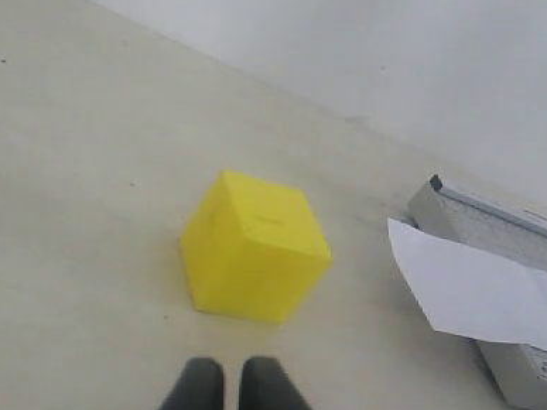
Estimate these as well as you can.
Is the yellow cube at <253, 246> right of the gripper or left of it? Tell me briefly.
Right, I think.
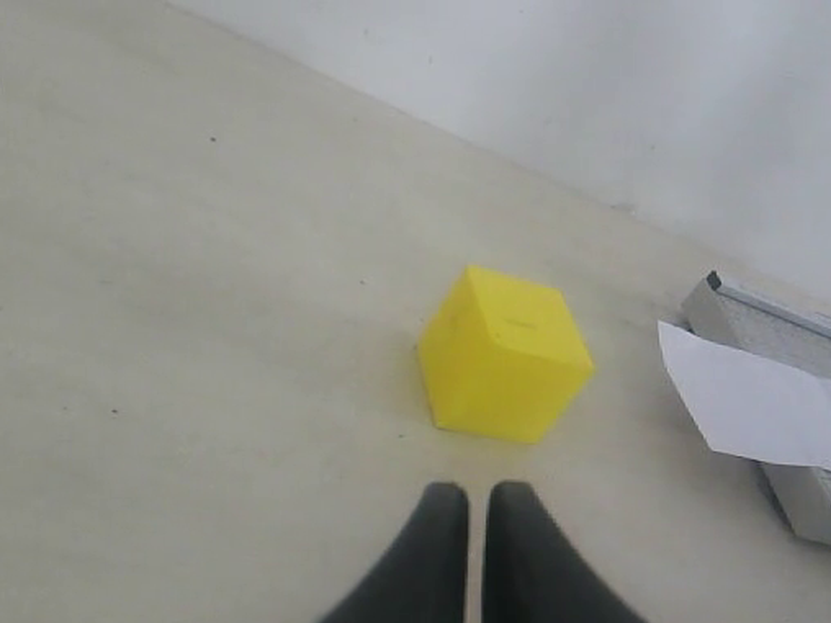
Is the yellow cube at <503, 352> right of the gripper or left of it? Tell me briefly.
Right, I think.
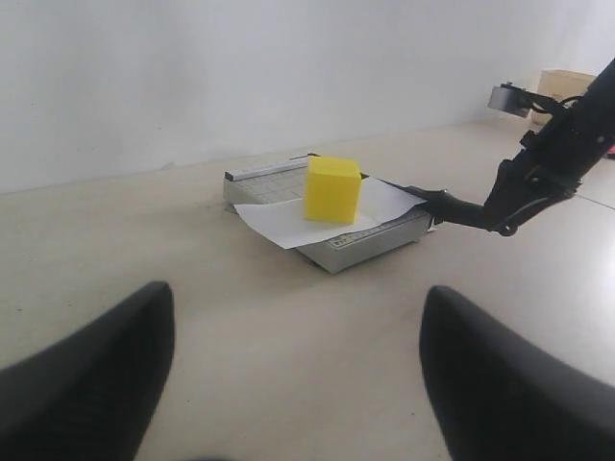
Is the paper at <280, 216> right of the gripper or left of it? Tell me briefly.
Left, I think.
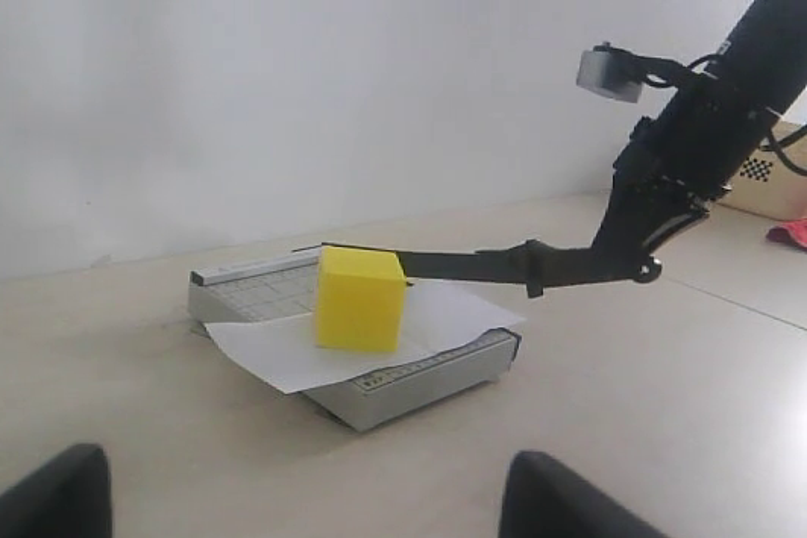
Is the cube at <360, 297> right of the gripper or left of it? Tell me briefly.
Right, I think.
